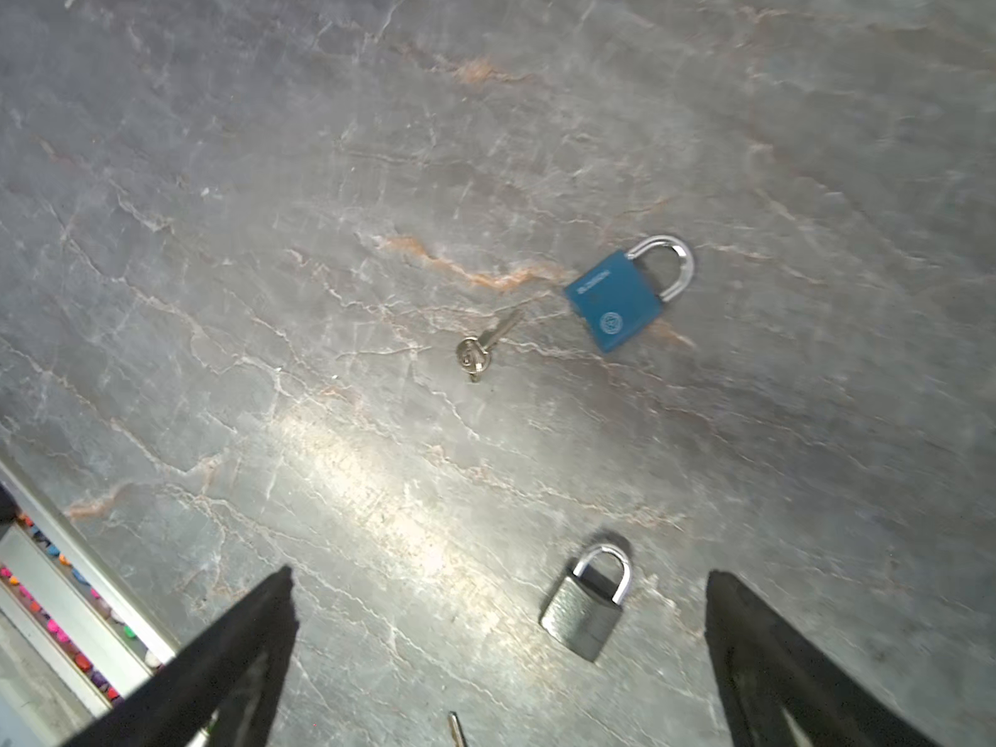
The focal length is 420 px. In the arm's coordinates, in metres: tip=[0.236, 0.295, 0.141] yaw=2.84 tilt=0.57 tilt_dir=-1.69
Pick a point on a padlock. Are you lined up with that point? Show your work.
Padlock: pixel (612, 295)
Spot straight below the gripper: (521, 481)
Offset right in the picture: about 0.046 m
Offset up in the picture: about 0.089 m
Picture right, in the arm's axes = (cos(yaw), sin(yaw)) = (cos(2.84), sin(2.84)) = (-0.955, 0.297)
Picture up, in the arm's axes = (-sin(yaw), cos(yaw)) = (-0.297, -0.955)
Move = offset right * picture right + offset up * picture up = 0.046 * (-0.955, 0.297) + 0.089 * (-0.297, -0.955) = (-0.070, -0.071) m
Goal = tip + move = (0.236, 0.295) + (-0.070, -0.071) = (0.166, 0.224) m
Length of the move = sqrt((-0.070)^2 + (-0.071)^2) = 0.100 m
Lined up (within 0.02 m)? 0.100 >= 0.02, so no
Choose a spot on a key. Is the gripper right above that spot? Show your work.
Key: pixel (473, 352)
Spot straight below the gripper: (521, 481)
Offset right in the picture: about -0.026 m
Offset up in the picture: about 0.064 m
Picture right, in the arm's axes = (cos(yaw), sin(yaw)) = (cos(2.84), sin(2.84)) = (-0.955, 0.297)
Picture up, in the arm's axes = (-sin(yaw), cos(yaw)) = (-0.297, -0.955)
Move = offset right * picture right + offset up * picture up = -0.026 * (-0.955, 0.297) + 0.064 * (-0.297, -0.955) = (0.006, -0.069) m
Goal = tip + move = (0.236, 0.295) + (0.006, -0.069) = (0.242, 0.226) m
Length of the move = sqrt(0.006^2 + (-0.069)^2) = 0.069 m
Lined up (within 0.02 m)? 0.069 >= 0.02, so no
